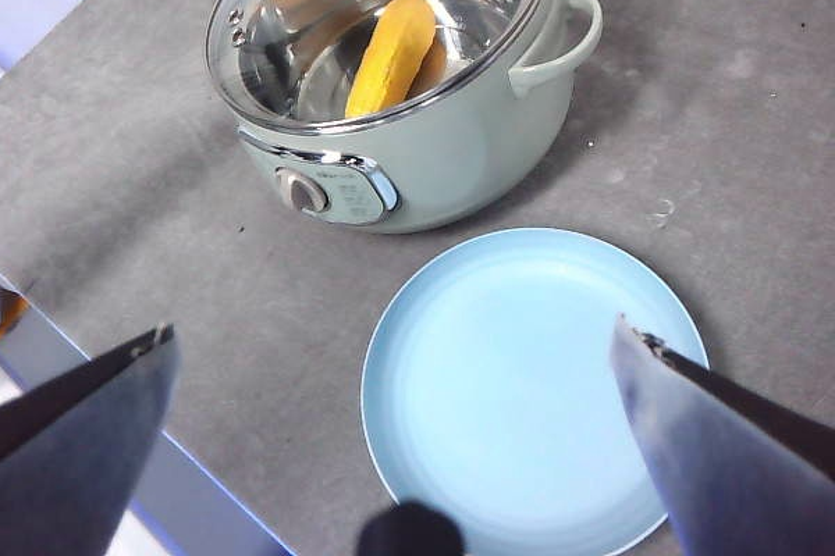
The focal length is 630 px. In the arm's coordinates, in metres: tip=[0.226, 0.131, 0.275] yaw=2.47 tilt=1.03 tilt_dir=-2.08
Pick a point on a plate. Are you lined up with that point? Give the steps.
Plate: pixel (496, 423)
Where the gripper would land, going straight down: (526, 552)
Error right in the image ≈ -0.009 m
Error up in the image ≈ 0.068 m
Image right, in the arm's axes = (cos(yaw), sin(yaw)) = (cos(2.47), sin(2.47)) = (-0.783, 0.622)
Image up, in the arm's axes = (-sin(yaw), cos(yaw)) = (-0.622, -0.783)
Move = error right · image right + error up · image up = -0.009 · (-0.783, 0.622) + 0.068 · (-0.622, -0.783) = (-0.035, -0.059) m
Goal = tip + move = (0.226, 0.131) + (-0.035, -0.059) = (0.191, 0.072) m
Length of the move = √((-0.035)² + (-0.059)²) = 0.069 m
Lined up (within 0.02 m)? 0.069 ≥ 0.02, so no
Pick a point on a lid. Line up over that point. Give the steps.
Lid: pixel (285, 41)
Where the gripper would land, going straight down: (526, 552)
Error right in the image ≈ -0.134 m
Error up in the image ≈ 0.343 m
Image right, in the arm's axes = (cos(yaw), sin(yaw)) = (cos(2.47), sin(2.47)) = (-0.783, 0.622)
Image up, in the arm's axes = (-sin(yaw), cos(yaw)) = (-0.622, -0.783)
Move = error right · image right + error up · image up = -0.134 · (-0.783, 0.622) + 0.343 · (-0.622, -0.783) = (-0.108, -0.352) m
Goal = tip + move = (0.226, 0.131) + (-0.108, -0.352) = (0.118, -0.221) m
Length of the move = √((-0.108)² + (-0.352)²) = 0.368 m
Already lined up (within 0.02 m)? 0.368 ≥ 0.02, so no
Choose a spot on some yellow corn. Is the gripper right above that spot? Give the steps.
Yellow corn: pixel (400, 42)
Where the gripper would land, going straight down: (526, 552)
Error right in the image ≈ -0.045 m
Error up in the image ≈ 0.322 m
Image right, in the arm's axes = (cos(yaw), sin(yaw)) = (cos(2.47), sin(2.47)) = (-0.783, 0.622)
Image up, in the arm's axes = (-sin(yaw), cos(yaw)) = (-0.622, -0.783)
Move = error right · image right + error up · image up = -0.045 · (-0.783, 0.622) + 0.322 · (-0.622, -0.783) = (-0.165, -0.280) m
Goal = tip + move = (0.226, 0.131) + (-0.165, -0.280) = (0.061, -0.149) m
Length of the move = √((-0.165)² + (-0.280)²) = 0.325 m
Lined up (within 0.02 m)? 0.325 ≥ 0.02, so no
